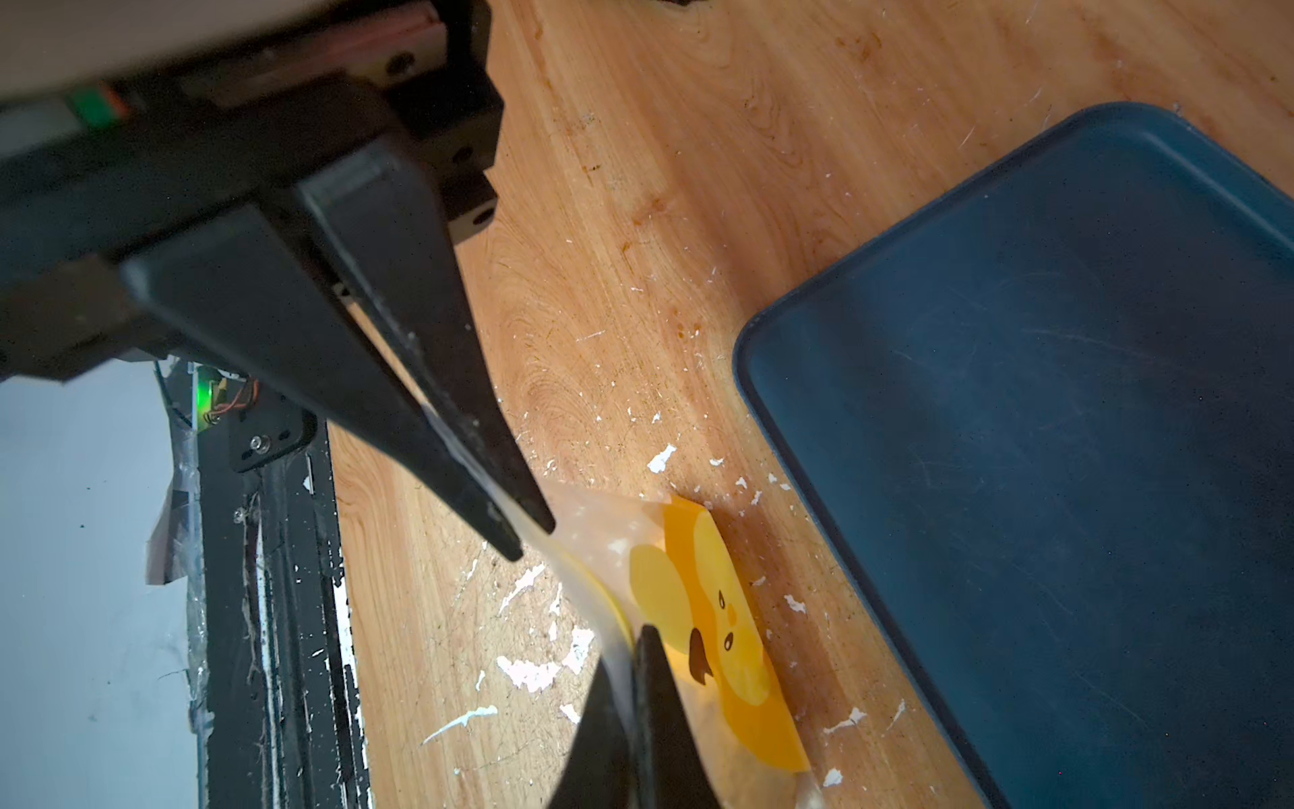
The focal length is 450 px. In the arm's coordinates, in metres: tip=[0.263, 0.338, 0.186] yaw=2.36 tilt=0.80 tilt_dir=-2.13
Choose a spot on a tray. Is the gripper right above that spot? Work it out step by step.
Tray: pixel (1049, 421)
Where the gripper would land: (702, 592)
Error right in the image: about 0.178 m
Error up in the image: about 0.080 m
Image right, in the arm's axes = (cos(yaw), sin(yaw)) = (cos(2.36), sin(2.36)) = (-0.710, 0.704)
Image up, in the arm's axes = (-sin(yaw), cos(yaw)) = (-0.704, -0.710)
Move = error right * image right + error up * image up = 0.178 * (-0.710, 0.704) + 0.080 * (-0.704, -0.710) = (-0.183, 0.069) m
New position = tip + move = (0.263, 0.338) + (-0.183, 0.069) = (0.080, 0.407) m
Length of the move = sqrt((-0.183)^2 + 0.069^2) = 0.196 m
Lined up (within 0.02 m)? 0.196 >= 0.02, so no
